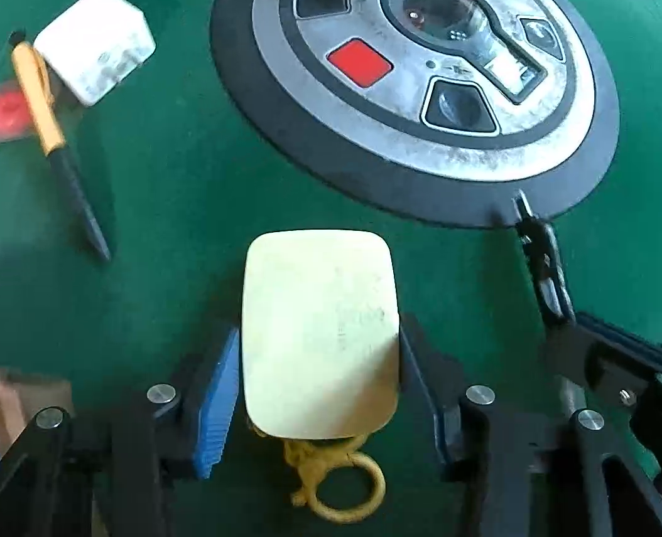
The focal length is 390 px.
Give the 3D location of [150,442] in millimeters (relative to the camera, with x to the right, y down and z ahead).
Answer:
(-34, 34, 64)

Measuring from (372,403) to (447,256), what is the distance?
0.061m

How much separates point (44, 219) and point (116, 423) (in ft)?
0.357

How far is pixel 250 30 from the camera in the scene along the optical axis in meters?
0.150

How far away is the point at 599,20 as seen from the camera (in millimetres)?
176

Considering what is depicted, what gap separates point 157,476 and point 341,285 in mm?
72

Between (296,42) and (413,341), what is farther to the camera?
(296,42)

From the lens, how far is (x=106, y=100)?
5.48 inches

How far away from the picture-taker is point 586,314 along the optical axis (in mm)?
125

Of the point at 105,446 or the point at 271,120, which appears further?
the point at 271,120

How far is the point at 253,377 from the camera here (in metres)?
0.105

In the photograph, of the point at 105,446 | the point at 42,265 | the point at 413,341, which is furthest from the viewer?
the point at 42,265

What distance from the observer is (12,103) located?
126 mm

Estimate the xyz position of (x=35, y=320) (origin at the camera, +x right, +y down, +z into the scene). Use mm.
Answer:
(-115, 24, 120)

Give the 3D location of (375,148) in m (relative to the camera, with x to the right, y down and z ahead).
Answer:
(0.017, -0.045, 0.142)

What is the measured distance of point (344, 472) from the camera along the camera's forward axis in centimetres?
12.1

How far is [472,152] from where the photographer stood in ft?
0.476

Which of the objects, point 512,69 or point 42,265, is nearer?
point 42,265

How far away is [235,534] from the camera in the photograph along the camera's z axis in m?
0.113

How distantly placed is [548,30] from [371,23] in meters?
0.110

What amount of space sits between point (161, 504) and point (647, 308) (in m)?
0.199

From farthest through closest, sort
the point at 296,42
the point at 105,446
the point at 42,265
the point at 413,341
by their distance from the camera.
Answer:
the point at 296,42 > the point at 42,265 > the point at 413,341 > the point at 105,446

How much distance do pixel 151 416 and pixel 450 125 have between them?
0.146 metres
